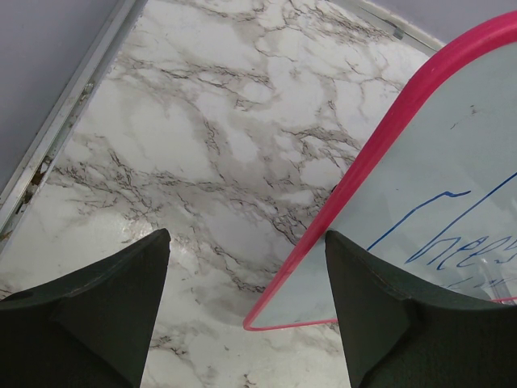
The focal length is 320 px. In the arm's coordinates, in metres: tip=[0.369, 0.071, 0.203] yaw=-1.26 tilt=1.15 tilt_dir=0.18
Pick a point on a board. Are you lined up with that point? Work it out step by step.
Board: at (424, 198)
Where the gripper would land, going straight down: (203, 261)
Offset right in the picture ≈ 0.068 m
Offset up in the picture ≈ 0.014 m
Picture right, in the arm's axes = (cos(yaw), sin(yaw)) = (cos(-1.26), sin(-1.26)) = (0.306, -0.952)
Picture up, in the arm's axes = (-sin(yaw), cos(yaw)) = (0.952, 0.306)
Move = offset right · picture right + offset up · picture up = 0.068 · (0.306, -0.952) + 0.014 · (0.952, 0.306) = (0.034, -0.060) m
Target = tip + move = (0.369, 0.071) + (0.034, -0.060) = (0.403, 0.011) m
Length of the move = √(0.034² + (-0.060)²) = 0.069 m
Lined up (within 0.02 m)? 0.069 ≥ 0.02, so no
